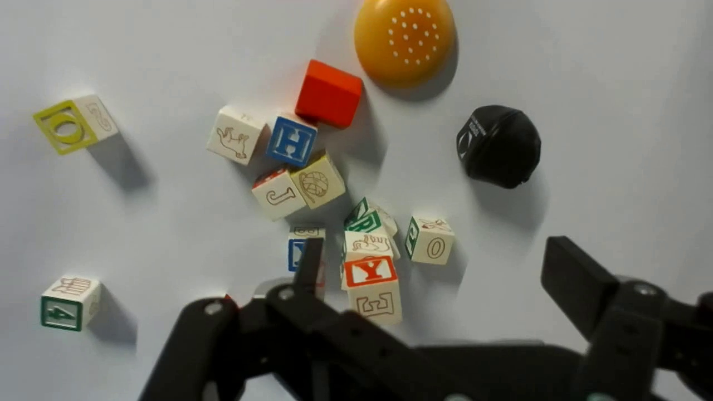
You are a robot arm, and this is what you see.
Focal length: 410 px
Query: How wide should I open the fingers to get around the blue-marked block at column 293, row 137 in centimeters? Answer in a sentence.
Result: A grasp on the blue-marked block at column 293, row 137 requires a jaw opening of about 2.9cm.
